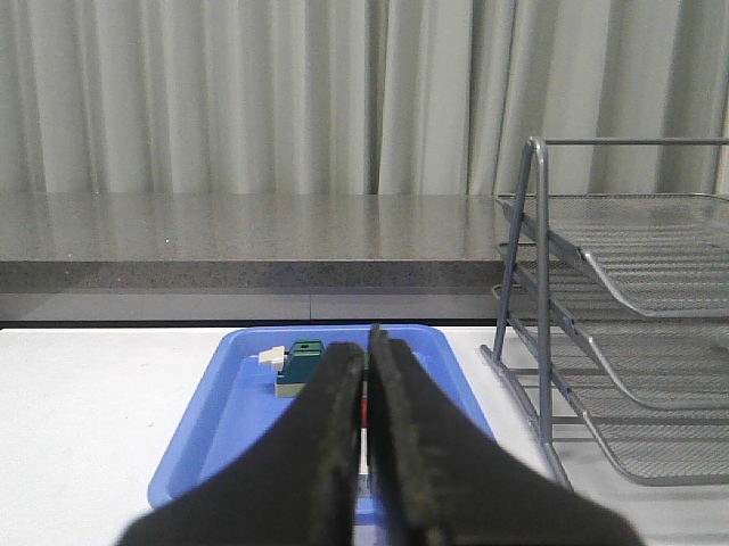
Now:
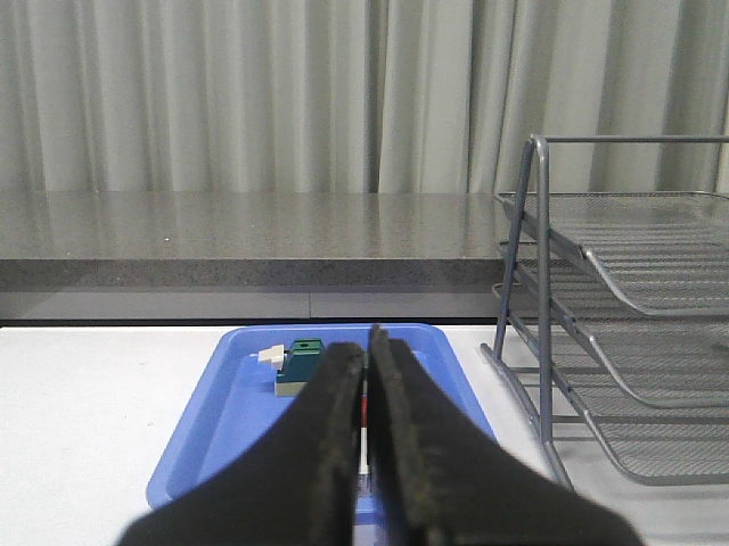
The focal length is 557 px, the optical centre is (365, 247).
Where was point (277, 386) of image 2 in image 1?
[277, 387]
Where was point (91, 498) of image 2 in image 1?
[93, 499]
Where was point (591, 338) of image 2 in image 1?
[590, 339]
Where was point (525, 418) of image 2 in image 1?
[525, 418]
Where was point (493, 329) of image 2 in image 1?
[493, 330]
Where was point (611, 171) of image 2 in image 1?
[610, 172]
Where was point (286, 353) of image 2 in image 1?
[286, 354]
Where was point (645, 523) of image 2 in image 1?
[643, 524]
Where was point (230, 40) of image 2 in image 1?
[231, 42]
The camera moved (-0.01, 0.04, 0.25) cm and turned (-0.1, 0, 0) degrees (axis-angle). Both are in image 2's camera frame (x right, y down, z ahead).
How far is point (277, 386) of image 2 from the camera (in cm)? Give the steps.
In image 1: (277, 387)
Lens distortion: small
Without the rotation = (277, 387) rotated by (0.1, 0, 0) degrees = (277, 386)
Shift in x = 277 - 277 = 0 px, too small to triangulate
Estimated depth ~ 56.6 cm
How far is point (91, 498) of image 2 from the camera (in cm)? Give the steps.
In image 1: (93, 499)
Lens distortion: small
Without the rotation = (93, 499) rotated by (0.1, 0, 0) degrees = (93, 498)
Shift in x = 93 - 91 = 2 px, too small to triangulate
Estimated depth ~ 42.8 cm
